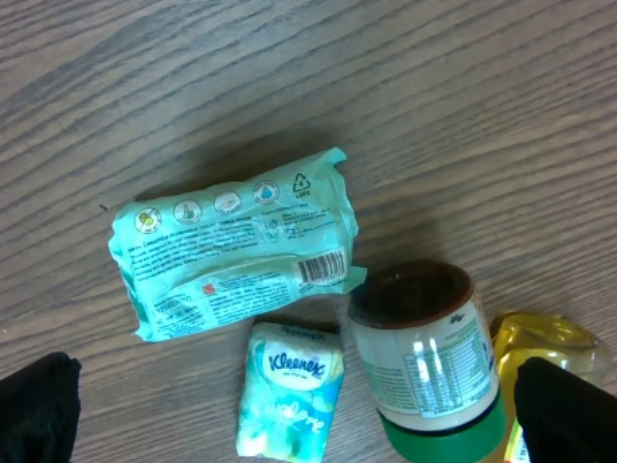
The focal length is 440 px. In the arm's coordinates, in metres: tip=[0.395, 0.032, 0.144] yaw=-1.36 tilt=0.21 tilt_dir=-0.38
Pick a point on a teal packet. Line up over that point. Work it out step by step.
Teal packet: at (233, 248)
Where the gripper would land: (279, 224)
Error right in the image ≈ -0.023 m
Error up in the image ≈ -0.012 m
Image right, in the arm's axes = (cos(yaw), sin(yaw)) = (cos(-1.36), sin(-1.36)) = (0.209, -0.978)
Image up, in the arm's axes = (-sin(yaw), cos(yaw)) = (0.978, 0.209)
Move = error right × image right + error up × image up = -0.023 × (0.209, -0.978) + (-0.012) × (0.978, 0.209) = (-0.017, 0.020) m
Goal = tip + move = (0.395, 0.032) + (-0.017, 0.020) = (0.378, 0.052) m
Distance to move = √((-0.017)² + 0.020²) = 0.026 m
Lined up to begin with (within 0.02 m)? 0.026 ≥ 0.02, so no
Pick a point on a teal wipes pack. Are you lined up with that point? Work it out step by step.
Teal wipes pack: at (295, 364)
Where the gripper would land: (279, 224)
Error right in the image ≈ 0.007 m
Error up in the image ≈ -0.075 m
Image right, in the arm's axes = (cos(yaw), sin(yaw)) = (cos(-1.36), sin(-1.36)) = (0.209, -0.978)
Image up, in the arm's axes = (-sin(yaw), cos(yaw)) = (0.978, 0.209)
Move = error right × image right + error up × image up = 0.007 × (0.209, -0.978) + (-0.075) × (0.978, 0.209) = (-0.072, -0.023) m
Goal = tip + move = (0.395, 0.032) + (-0.072, -0.023) = (0.323, 0.009) m
Distance to move = √((-0.072)² + (-0.023)²) = 0.076 m
Lined up (within 0.02 m)? 0.076 ≥ 0.02, so no
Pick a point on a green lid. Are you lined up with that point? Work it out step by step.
Green lid: at (471, 438)
Where the gripper would land: (279, 224)
Error right in the image ≈ 0.088 m
Error up in the image ≈ -0.096 m
Image right, in the arm's axes = (cos(yaw), sin(yaw)) = (cos(-1.36), sin(-1.36)) = (0.209, -0.978)
Image up, in the arm's axes = (-sin(yaw), cos(yaw)) = (0.978, 0.209)
Move = error right × image right + error up × image up = 0.088 × (0.209, -0.978) + (-0.096) × (0.978, 0.209) = (-0.075, -0.106) m
Goal = tip + move = (0.395, 0.032) + (-0.075, -0.106) = (0.320, -0.074) m
Distance to move = √((-0.075)² + (-0.106)²) = 0.130 m
Lined up (within 0.02 m)? 0.130 ≥ 0.02, so no
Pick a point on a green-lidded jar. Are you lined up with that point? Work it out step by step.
Green-lidded jar: at (417, 319)
Where the gripper would land: (279, 224)
Error right in the image ≈ 0.059 m
Error up in the image ≈ -0.035 m
Image right, in the arm's axes = (cos(yaw), sin(yaw)) = (cos(-1.36), sin(-1.36)) = (0.209, -0.978)
Image up, in the arm's axes = (-sin(yaw), cos(yaw)) = (0.978, 0.209)
Move = error right × image right + error up × image up = 0.059 × (0.209, -0.978) + (-0.035) × (0.978, 0.209) = (-0.022, -0.065) m
Goal = tip + move = (0.395, 0.032) + (-0.022, -0.065) = (0.373, -0.033) m
Distance to move = √((-0.022)² + (-0.065)²) = 0.069 m
Lined up (within 0.02 m)? 0.069 ≥ 0.02, so no
